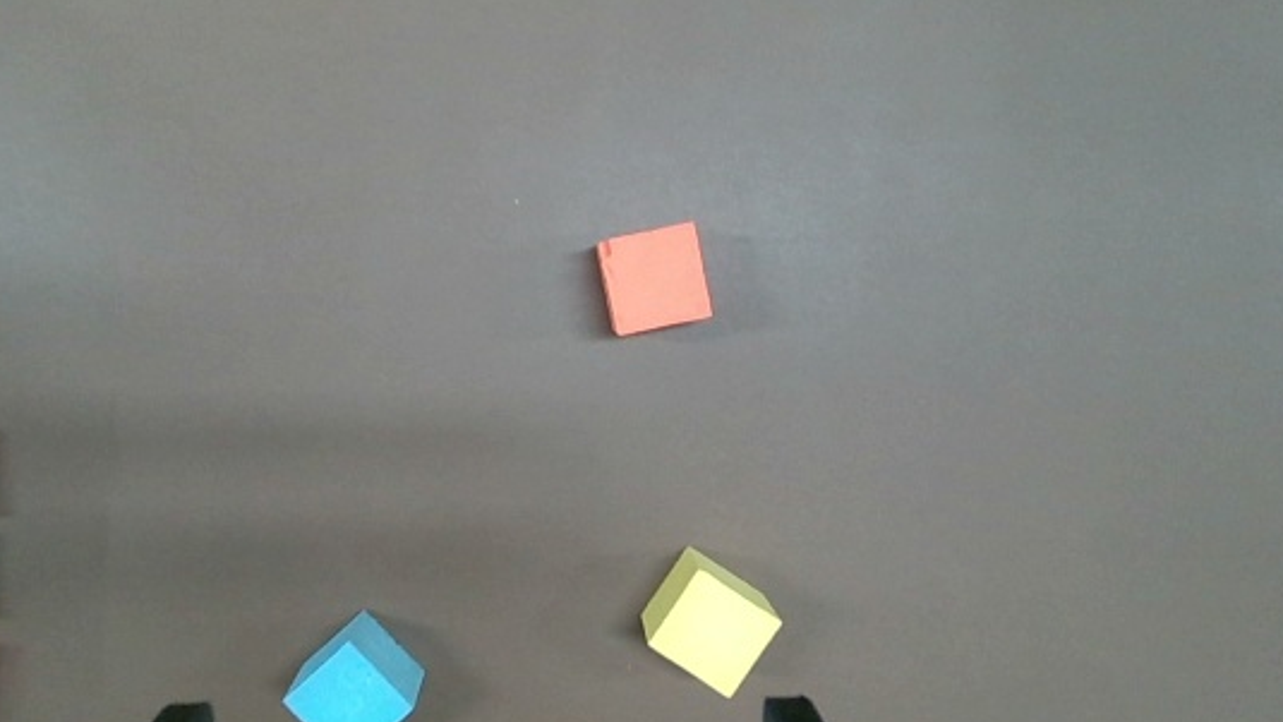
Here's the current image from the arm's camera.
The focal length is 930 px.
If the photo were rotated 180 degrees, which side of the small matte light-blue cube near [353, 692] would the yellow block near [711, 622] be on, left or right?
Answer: Left
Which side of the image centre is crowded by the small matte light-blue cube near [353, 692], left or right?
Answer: Left
